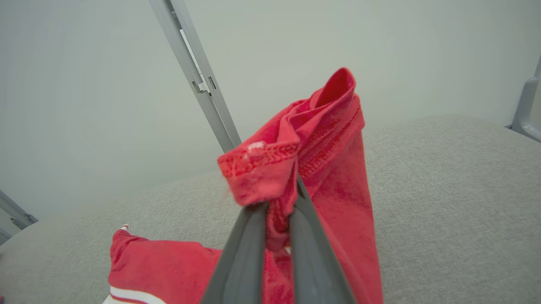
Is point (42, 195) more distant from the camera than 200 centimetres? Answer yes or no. No
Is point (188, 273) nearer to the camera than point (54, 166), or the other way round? Point (188, 273)
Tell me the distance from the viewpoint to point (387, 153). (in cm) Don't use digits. Thirty-two centimetres
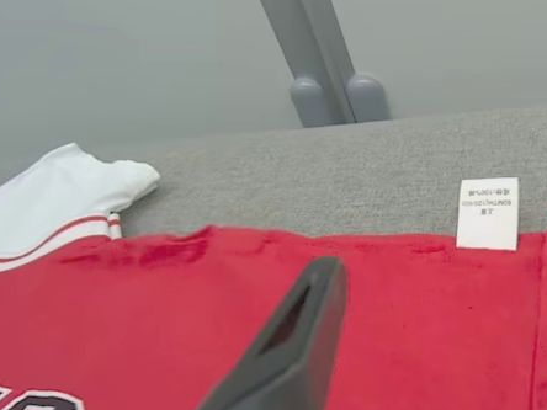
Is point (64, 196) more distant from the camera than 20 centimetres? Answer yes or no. Yes
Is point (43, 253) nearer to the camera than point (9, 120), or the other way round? Point (43, 253)
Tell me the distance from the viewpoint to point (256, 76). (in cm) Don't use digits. Seventy-three centimetres
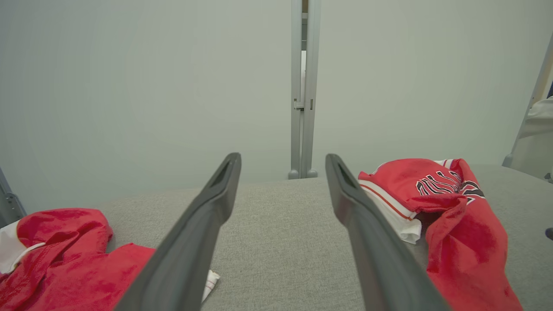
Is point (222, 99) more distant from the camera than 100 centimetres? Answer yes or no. No
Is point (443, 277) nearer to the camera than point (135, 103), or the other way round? Point (443, 277)
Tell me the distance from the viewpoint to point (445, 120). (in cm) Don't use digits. Eighty centimetres
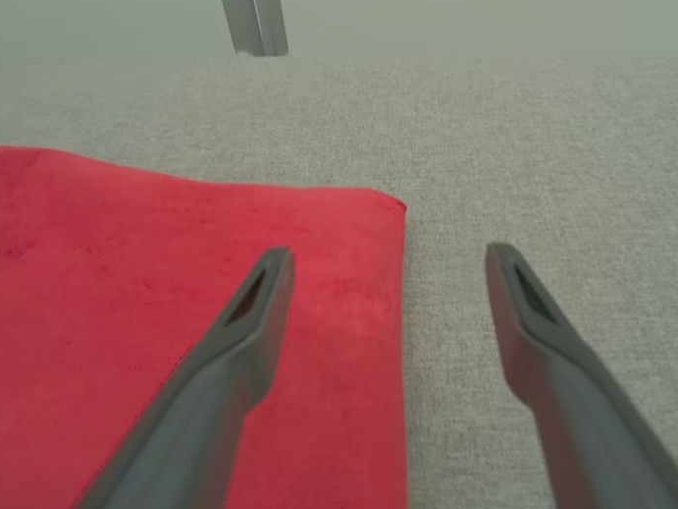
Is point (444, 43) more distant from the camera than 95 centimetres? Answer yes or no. No
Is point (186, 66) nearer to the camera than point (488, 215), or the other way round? Point (488, 215)
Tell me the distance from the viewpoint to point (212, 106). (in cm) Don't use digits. Twenty-nine centimetres
